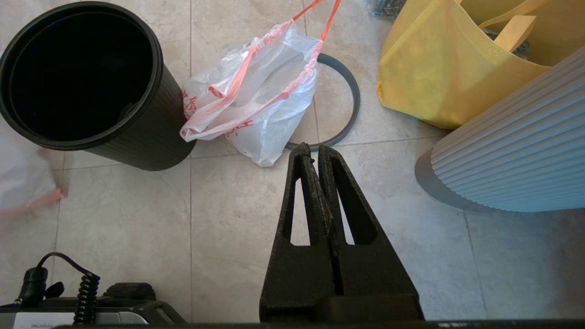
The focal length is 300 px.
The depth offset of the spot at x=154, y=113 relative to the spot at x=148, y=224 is -179 mm.
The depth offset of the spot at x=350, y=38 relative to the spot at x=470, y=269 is 108 mm.
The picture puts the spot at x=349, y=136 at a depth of 685 mm.
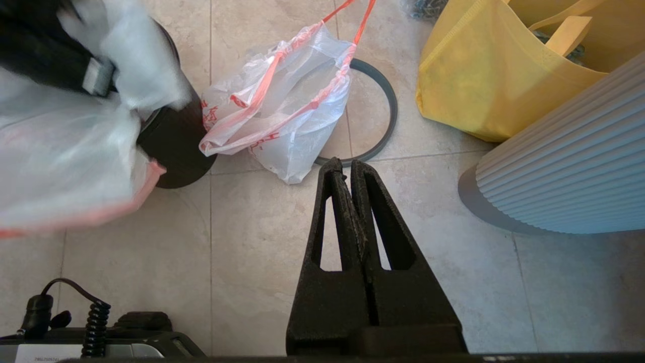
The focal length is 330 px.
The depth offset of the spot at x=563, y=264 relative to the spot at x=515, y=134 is 102 mm.
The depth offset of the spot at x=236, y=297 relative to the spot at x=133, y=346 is 247 mm.
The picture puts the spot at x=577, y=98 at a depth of 380 mm.
